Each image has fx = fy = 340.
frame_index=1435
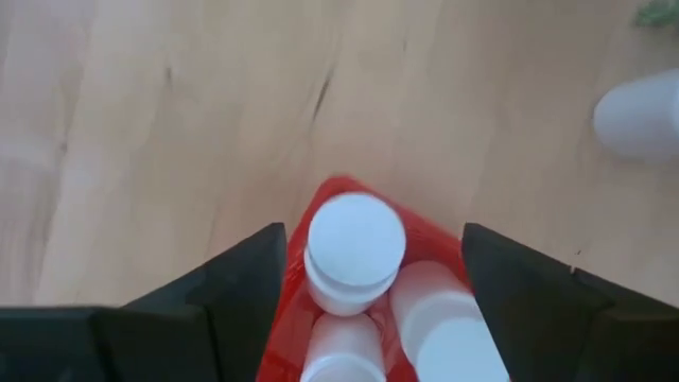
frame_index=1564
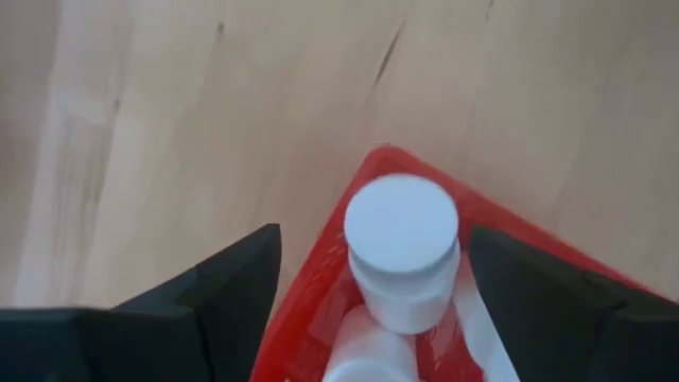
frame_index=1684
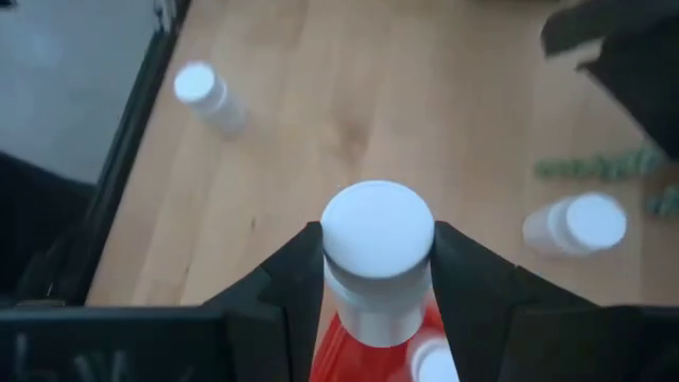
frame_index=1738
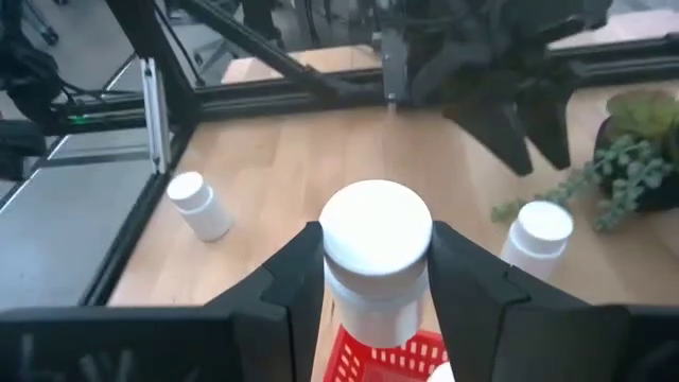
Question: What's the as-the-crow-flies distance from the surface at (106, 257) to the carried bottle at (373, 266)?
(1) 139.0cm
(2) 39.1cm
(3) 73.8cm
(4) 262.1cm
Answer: 2

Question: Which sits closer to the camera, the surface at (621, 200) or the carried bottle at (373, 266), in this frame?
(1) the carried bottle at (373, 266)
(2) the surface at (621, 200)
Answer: 1

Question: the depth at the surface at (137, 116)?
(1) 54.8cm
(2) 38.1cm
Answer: 1

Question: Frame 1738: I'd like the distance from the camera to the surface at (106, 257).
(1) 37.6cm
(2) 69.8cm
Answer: 1

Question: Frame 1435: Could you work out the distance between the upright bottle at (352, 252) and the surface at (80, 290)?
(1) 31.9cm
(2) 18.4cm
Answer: 2

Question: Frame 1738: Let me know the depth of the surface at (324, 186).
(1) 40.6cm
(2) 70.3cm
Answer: 1

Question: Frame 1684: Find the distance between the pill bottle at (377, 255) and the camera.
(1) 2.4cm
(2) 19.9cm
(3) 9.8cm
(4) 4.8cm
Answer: 3

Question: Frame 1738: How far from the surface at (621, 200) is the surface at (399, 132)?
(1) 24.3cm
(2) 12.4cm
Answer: 1

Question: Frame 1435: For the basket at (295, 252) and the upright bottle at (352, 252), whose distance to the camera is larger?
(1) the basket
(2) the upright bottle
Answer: 1

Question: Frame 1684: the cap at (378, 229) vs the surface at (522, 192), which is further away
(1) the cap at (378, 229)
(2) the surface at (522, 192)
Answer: 2

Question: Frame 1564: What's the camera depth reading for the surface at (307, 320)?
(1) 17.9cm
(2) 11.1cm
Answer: 1

